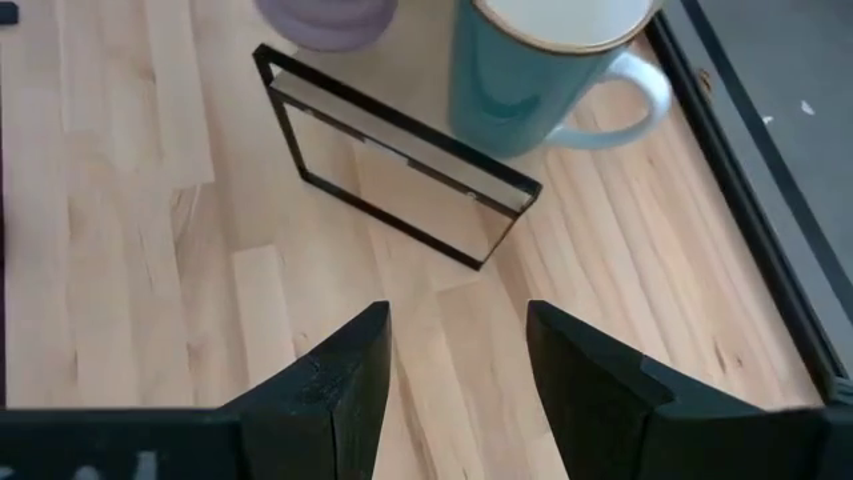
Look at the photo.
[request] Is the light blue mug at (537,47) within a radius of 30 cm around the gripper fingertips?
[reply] Yep
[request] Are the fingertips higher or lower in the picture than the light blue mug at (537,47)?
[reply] Lower
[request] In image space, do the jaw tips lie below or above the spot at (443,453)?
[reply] Above
